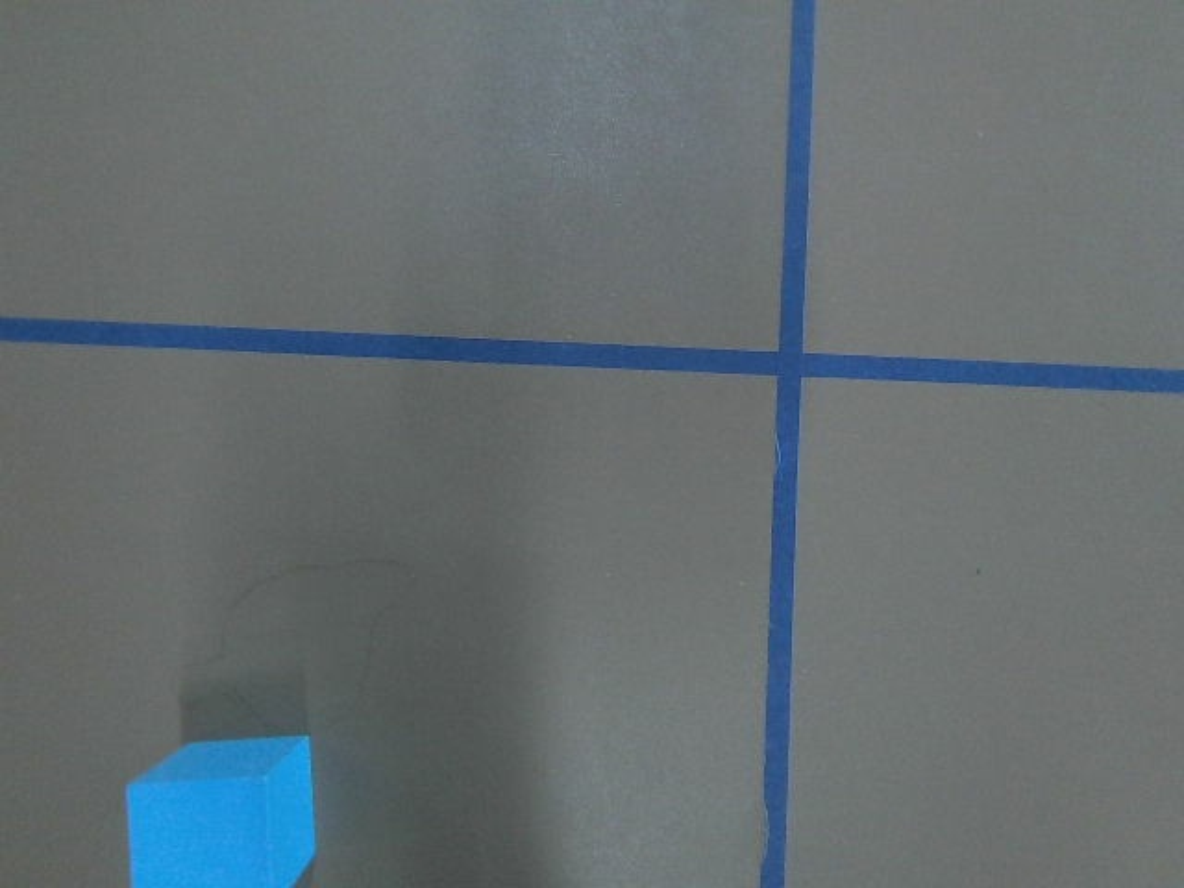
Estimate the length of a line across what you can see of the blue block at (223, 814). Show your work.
True size ≈ 6.8 cm
Opposite edges: (129, 819), (312, 811)
Apparent size = √((312 − 129)² + (819 − 811)²) = 183 px
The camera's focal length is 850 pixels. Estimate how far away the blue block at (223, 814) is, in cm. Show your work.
Distance from the camera = focal length × true size ÷ apparent size = 850 × 6.8 ÷ 183 = 31.6 cm
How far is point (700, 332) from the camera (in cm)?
36.3
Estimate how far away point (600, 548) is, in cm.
35.9
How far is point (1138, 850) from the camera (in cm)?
35.9
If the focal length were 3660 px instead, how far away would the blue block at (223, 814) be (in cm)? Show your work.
Distance from the camera = focal length × true size ÷ apparent size = 3660 × 6.8 ÷ 183 = 136.0 cm
